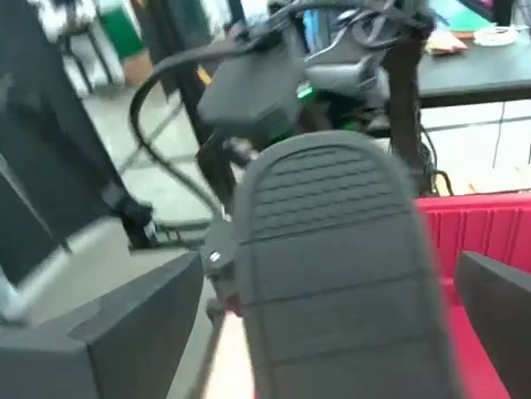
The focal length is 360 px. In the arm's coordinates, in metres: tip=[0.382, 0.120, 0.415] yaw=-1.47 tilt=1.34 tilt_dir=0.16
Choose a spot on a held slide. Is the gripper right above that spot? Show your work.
Held slide: pixel (332, 267)
Where the gripper would land: (335, 260)
Offset right in the image ≈ 0.000 m
Offset up in the image ≈ -0.014 m
Image right, in the arm's axes = (cos(yaw), sin(yaw)) = (cos(-1.47), sin(-1.47)) = (0.101, -0.995)
Image up, in the arm's axes = (-sin(yaw), cos(yaw)) = (0.995, 0.101)
Move = offset right × image right + offset up × image up = 0.000 × (0.101, -0.995) + (-0.014) × (0.995, 0.101) = (-0.014, -0.001) m
Target = tip + move = (0.382, 0.120) + (-0.014, -0.001) = (0.368, 0.119) m
Length of the move = √((-0.014)² + (-0.001)²) = 0.014 m
Lined up (within 0.02 m)? 0.014 < 0.02, so yes
